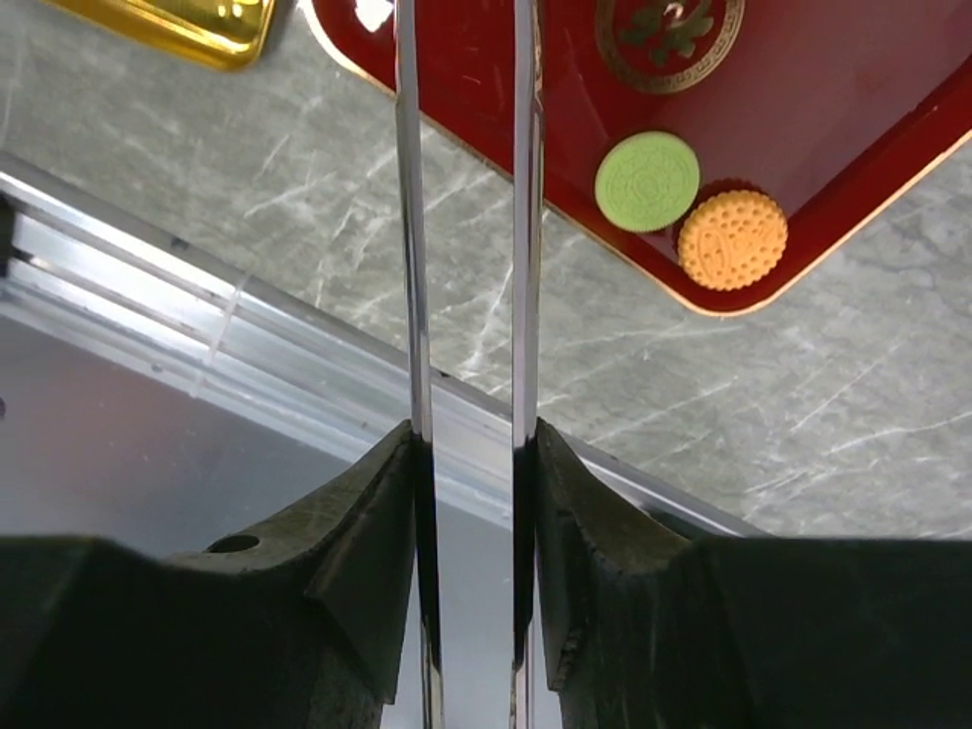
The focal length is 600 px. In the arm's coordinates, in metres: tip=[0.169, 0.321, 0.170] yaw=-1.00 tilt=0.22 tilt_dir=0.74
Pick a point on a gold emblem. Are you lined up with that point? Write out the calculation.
Gold emblem: at (669, 31)
Spot straight below the gripper: (502, 190)
Gap right in the image ≈ 0.064 m
Gap up in the image ≈ 0.066 m
Image right, in the arm's axes = (cos(yaw), sin(yaw)) = (cos(-1.00), sin(-1.00)) = (0.540, -0.841)
Image up, in the arm's axes = (-sin(yaw), cos(yaw)) = (0.841, 0.540)
Move = gap right × image right + gap up × image up = 0.064 × (0.540, -0.841) + 0.066 × (0.841, 0.540) = (0.090, -0.018) m
New position = tip + move = (0.169, 0.321) + (0.090, -0.018) = (0.259, 0.303) m
Length of the move = √(0.090² + (-0.018)²) = 0.092 m
Lined up (within 0.02 m)? 0.092 ≥ 0.02, so no
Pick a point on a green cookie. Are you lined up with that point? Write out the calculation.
Green cookie: at (649, 181)
Spot straight below the gripper: (502, 190)
Gap right in the image ≈ 0.064 m
Gap up in the image ≈ 0.009 m
Image right, in the arm's axes = (cos(yaw), sin(yaw)) = (cos(-1.00), sin(-1.00)) = (0.540, -0.841)
Image up, in the arm's axes = (-sin(yaw), cos(yaw)) = (0.841, 0.540)
Move = gap right × image right + gap up × image up = 0.064 × (0.540, -0.841) + 0.009 × (0.841, 0.540) = (0.042, -0.049) m
New position = tip + move = (0.169, 0.321) + (0.042, -0.049) = (0.211, 0.272) m
Length of the move = √(0.042² + (-0.049)²) = 0.065 m
Lined up (within 0.02 m)? 0.065 ≥ 0.02, so no
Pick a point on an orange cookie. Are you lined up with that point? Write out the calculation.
Orange cookie: at (732, 237)
Spot straight below the gripper: (502, 190)
Gap right in the image ≈ 0.105 m
Gap up in the image ≈ -0.015 m
Image right, in the arm's axes = (cos(yaw), sin(yaw)) = (cos(-1.00), sin(-1.00)) = (0.540, -0.841)
Image up, in the arm's axes = (-sin(yaw), cos(yaw)) = (0.841, 0.540)
Move = gap right × image right + gap up × image up = 0.105 × (0.540, -0.841) + (-0.015) × (0.841, 0.540) = (0.044, -0.096) m
New position = tip + move = (0.169, 0.321) + (0.044, -0.096) = (0.213, 0.225) m
Length of the move = √(0.044² + (-0.096)²) = 0.106 m
Lined up (within 0.02 m)? 0.106 ≥ 0.02, so no
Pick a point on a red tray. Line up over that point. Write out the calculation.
Red tray: at (851, 91)
Spot straight below the gripper: (502, 190)
Gap right in the image ≈ 0.142 m
Gap up in the image ≈ 0.045 m
Image right, in the arm's axes = (cos(yaw), sin(yaw)) = (cos(-1.00), sin(-1.00)) = (0.540, -0.841)
Image up, in the arm's axes = (-sin(yaw), cos(yaw)) = (0.841, 0.540)
Move = gap right × image right + gap up × image up = 0.142 × (0.540, -0.841) + 0.045 × (0.841, 0.540) = (0.115, -0.095) m
New position = tip + move = (0.169, 0.321) + (0.115, -0.095) = (0.284, 0.226) m
Length of the move = √(0.115² + (-0.095)²) = 0.149 m
Already lined up (within 0.02 m)? 0.149 ≥ 0.02, so no
